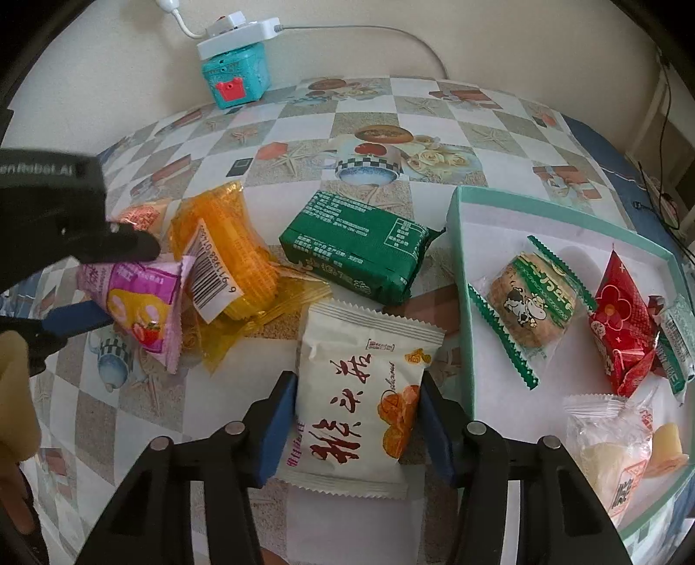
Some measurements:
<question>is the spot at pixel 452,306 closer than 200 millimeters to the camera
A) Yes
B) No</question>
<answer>A</answer>
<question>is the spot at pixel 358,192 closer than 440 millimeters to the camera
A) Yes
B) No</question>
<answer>A</answer>
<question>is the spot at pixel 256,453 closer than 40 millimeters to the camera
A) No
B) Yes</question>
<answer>A</answer>
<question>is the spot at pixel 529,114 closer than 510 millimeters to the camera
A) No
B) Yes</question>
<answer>B</answer>
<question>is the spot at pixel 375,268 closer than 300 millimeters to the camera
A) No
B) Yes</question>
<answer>B</answer>
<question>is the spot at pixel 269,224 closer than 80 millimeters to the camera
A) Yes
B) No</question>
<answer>B</answer>
